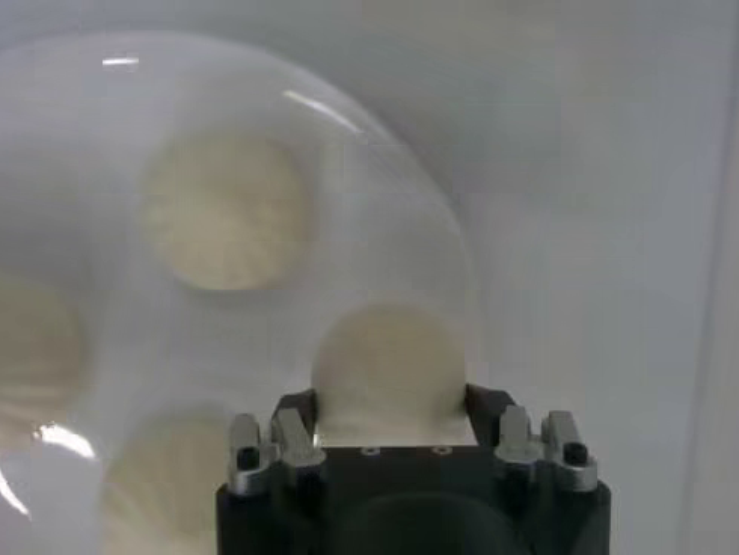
Question: Would you mind estimating how wide the round bun near (225, 193) is? Roughly is fine.
Answer: around 83 mm

